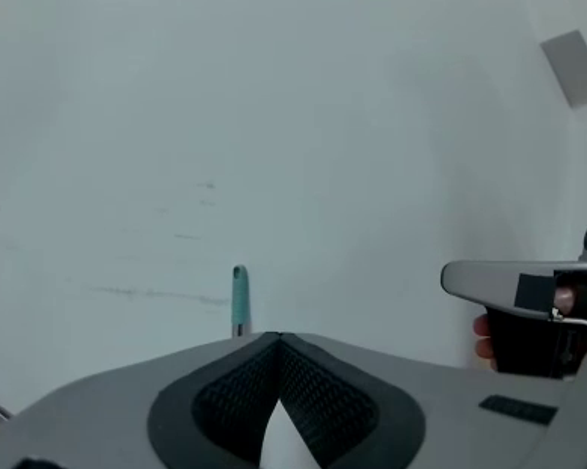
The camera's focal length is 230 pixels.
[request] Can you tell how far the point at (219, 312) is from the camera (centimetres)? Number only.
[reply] 38.8
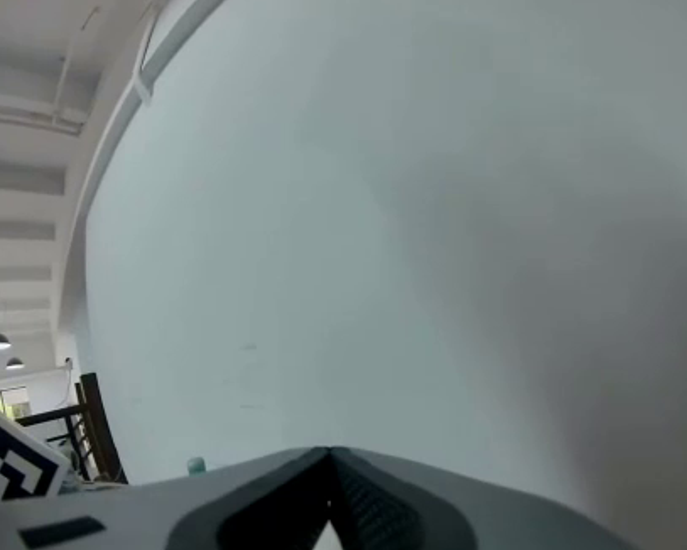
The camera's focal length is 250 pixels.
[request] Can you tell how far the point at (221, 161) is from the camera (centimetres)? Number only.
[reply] 40.7
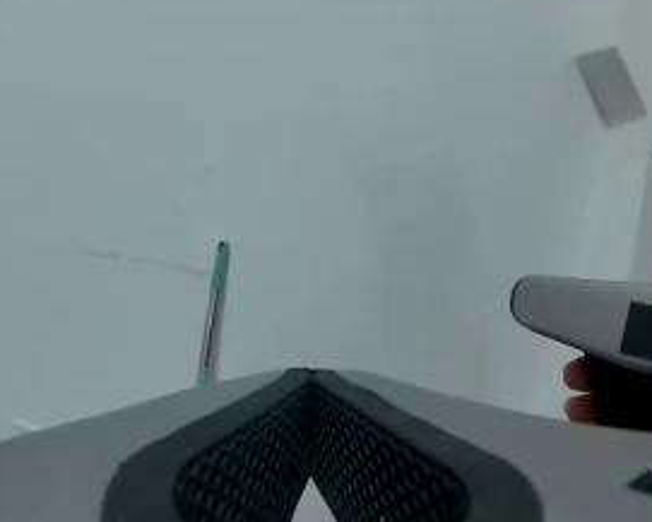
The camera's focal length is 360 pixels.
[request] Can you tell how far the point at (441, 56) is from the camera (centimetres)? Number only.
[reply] 71.7
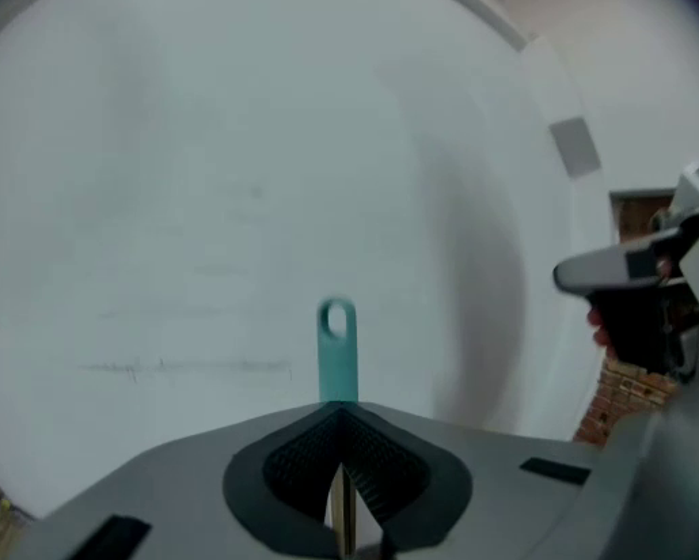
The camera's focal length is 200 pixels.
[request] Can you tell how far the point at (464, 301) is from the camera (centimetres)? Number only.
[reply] 32.6
